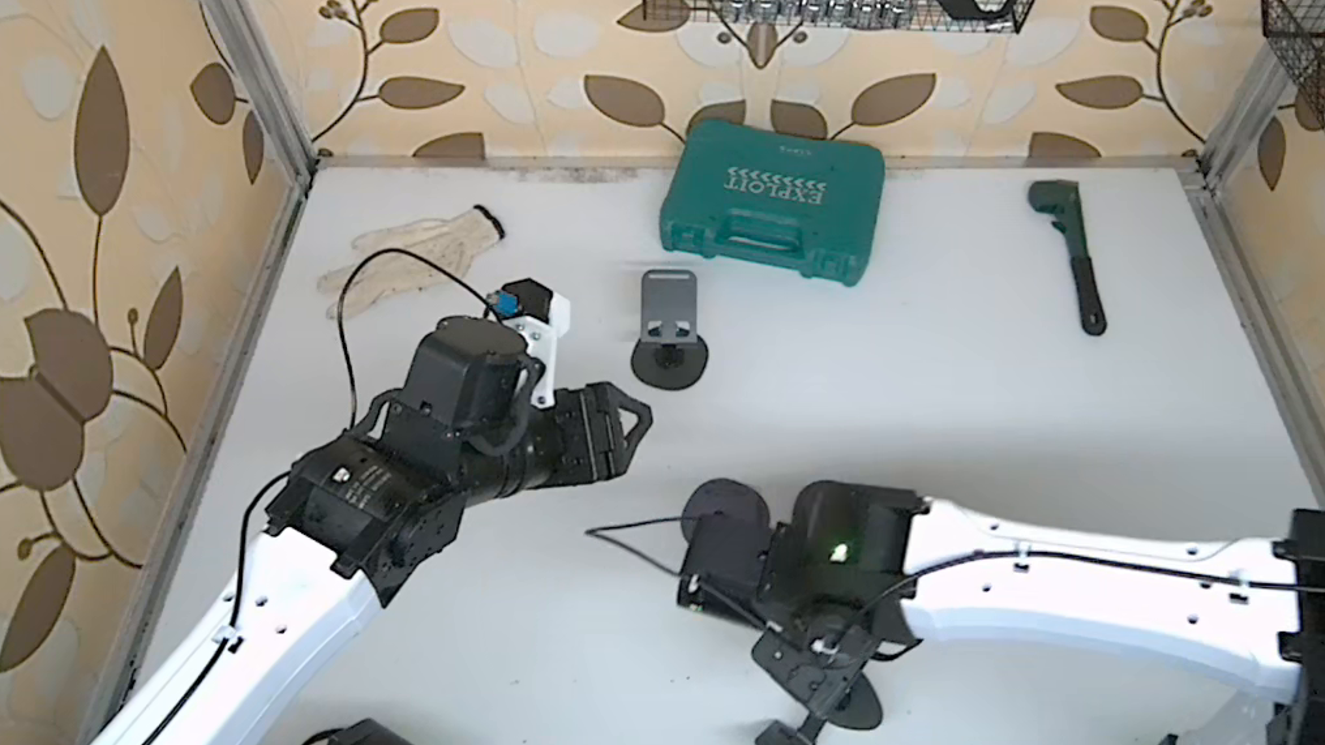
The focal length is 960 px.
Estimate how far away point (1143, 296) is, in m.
1.100
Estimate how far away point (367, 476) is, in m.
0.521
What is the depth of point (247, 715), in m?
0.453
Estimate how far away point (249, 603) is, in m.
0.474
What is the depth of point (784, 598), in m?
0.562
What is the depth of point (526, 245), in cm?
114.1
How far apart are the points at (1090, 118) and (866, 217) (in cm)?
32.9
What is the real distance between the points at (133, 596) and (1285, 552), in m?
0.974
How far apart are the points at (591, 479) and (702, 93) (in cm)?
64.7
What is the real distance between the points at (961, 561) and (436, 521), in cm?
28.4
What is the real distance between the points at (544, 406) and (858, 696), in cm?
35.8
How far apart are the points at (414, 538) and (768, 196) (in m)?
0.695
